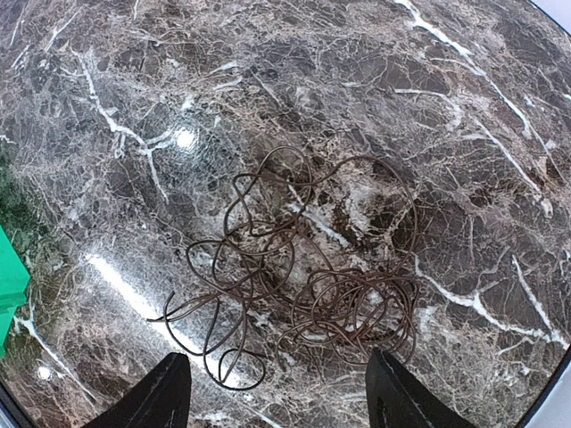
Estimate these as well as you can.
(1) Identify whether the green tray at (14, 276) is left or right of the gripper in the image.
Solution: From what I can see, left.
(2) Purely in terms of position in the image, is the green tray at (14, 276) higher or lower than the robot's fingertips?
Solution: In the image, the green tray at (14, 276) appears higher than the robot's fingertips.
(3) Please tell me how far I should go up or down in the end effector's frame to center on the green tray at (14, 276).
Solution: It's 54mm down in the gripper's frame.
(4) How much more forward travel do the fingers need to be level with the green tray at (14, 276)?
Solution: 99mm along the approach axis.
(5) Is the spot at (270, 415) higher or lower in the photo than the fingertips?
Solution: In the photo, the spot at (270, 415) appears lower than the fingertips.
